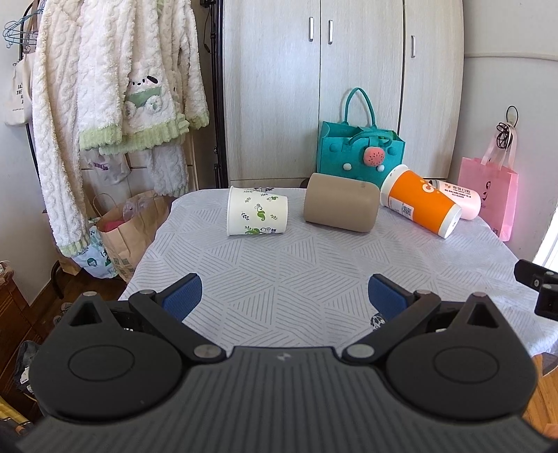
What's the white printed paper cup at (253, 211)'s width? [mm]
80
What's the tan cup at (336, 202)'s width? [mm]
73
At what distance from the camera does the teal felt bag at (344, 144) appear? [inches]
31.3
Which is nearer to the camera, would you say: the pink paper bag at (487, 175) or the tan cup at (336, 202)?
tan cup
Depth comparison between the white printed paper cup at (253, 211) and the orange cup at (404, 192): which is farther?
orange cup
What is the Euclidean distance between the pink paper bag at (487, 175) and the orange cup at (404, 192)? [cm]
69.7
